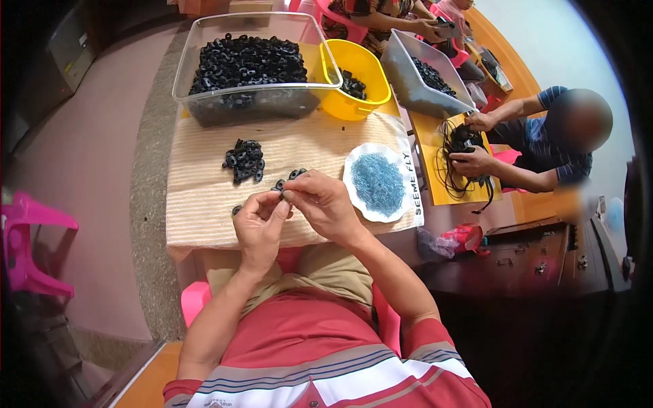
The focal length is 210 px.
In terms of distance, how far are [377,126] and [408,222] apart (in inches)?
10.49

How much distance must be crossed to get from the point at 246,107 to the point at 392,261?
381mm

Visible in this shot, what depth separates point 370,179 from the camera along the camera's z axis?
0.441 metres

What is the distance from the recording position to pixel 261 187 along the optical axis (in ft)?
1.292

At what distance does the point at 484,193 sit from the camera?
68.1cm

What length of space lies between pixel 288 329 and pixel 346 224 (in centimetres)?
18.1

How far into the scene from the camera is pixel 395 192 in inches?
17.87

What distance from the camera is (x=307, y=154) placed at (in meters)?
0.440

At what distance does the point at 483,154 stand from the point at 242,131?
0.687 m

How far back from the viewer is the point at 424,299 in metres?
0.319

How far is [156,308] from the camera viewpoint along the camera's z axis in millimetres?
621

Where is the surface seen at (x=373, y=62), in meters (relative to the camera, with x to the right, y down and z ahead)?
(0.138, -0.389, 0.450)

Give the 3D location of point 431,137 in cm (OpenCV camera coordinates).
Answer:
(40.9, -25.9, 67.0)

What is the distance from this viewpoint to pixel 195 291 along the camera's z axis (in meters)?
0.344

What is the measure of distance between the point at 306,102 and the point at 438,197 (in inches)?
17.81

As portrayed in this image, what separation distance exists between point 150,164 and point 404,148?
1072 millimetres

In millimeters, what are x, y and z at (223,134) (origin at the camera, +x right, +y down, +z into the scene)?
(-206, -153, 388)

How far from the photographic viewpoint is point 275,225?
297 millimetres
